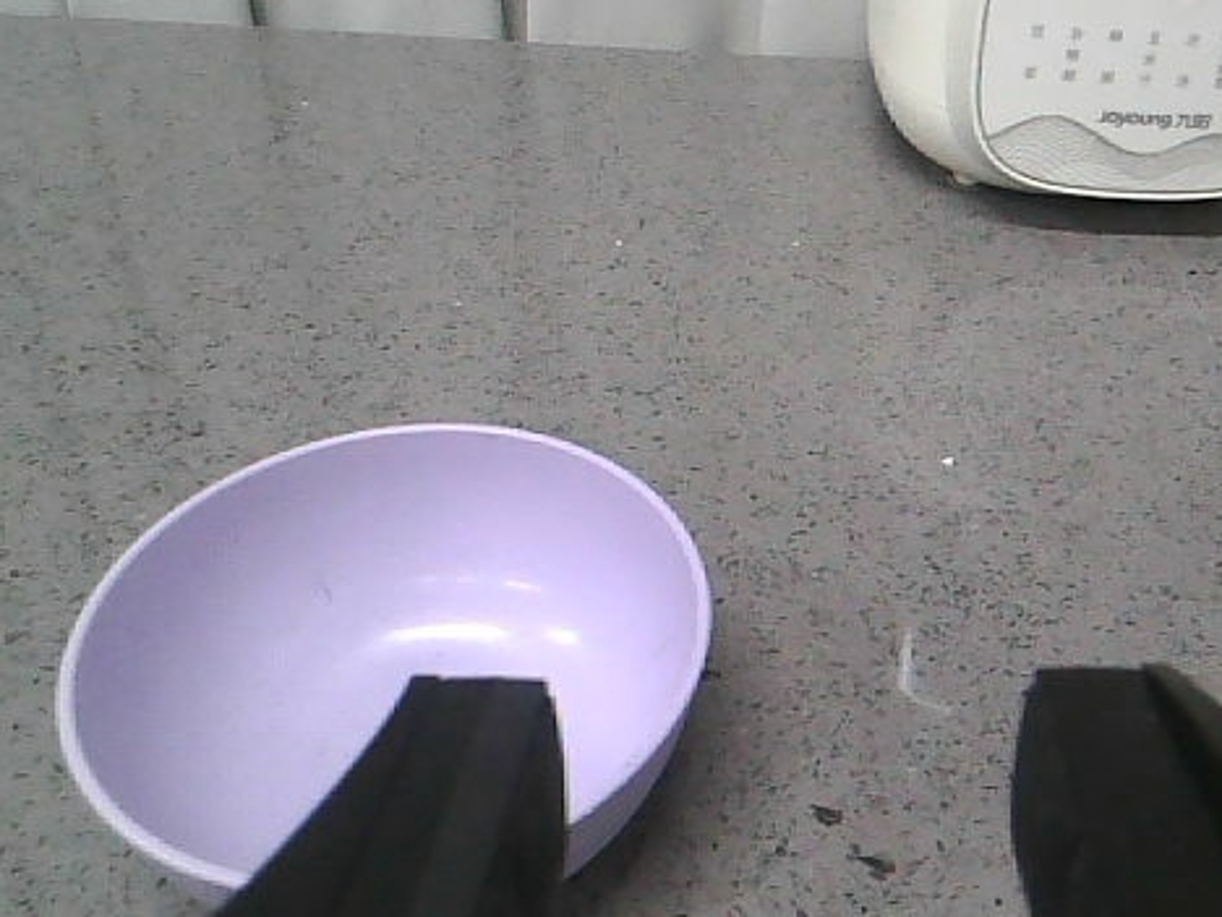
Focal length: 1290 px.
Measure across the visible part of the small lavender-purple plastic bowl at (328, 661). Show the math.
True span ≈ 13.1 cm
Endpoints: (58, 683), (708, 631)
Span in the image = √((708 - 58)² + (683 - 631)²) = 652 px
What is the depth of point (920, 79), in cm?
54.9
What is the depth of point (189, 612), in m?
0.304
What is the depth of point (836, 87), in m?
0.668
